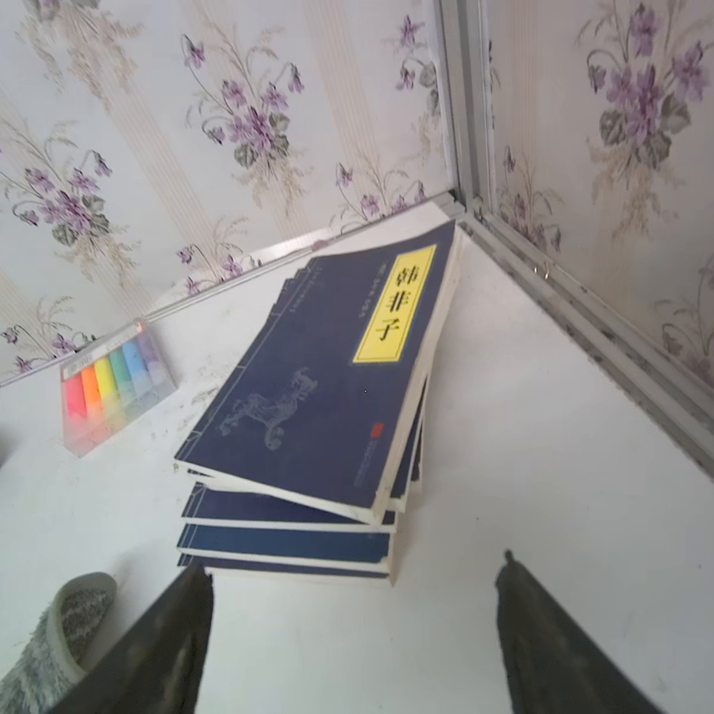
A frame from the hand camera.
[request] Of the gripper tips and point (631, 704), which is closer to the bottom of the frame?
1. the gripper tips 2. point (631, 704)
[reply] 2. point (631, 704)
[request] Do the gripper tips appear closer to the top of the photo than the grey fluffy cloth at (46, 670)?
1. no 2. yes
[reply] 2. yes
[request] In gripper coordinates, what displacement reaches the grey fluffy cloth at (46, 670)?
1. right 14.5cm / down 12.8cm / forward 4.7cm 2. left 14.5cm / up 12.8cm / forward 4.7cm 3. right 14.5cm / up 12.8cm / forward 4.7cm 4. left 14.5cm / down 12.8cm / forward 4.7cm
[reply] 4. left 14.5cm / down 12.8cm / forward 4.7cm
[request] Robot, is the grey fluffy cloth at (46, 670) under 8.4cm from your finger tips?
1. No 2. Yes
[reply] 1. No
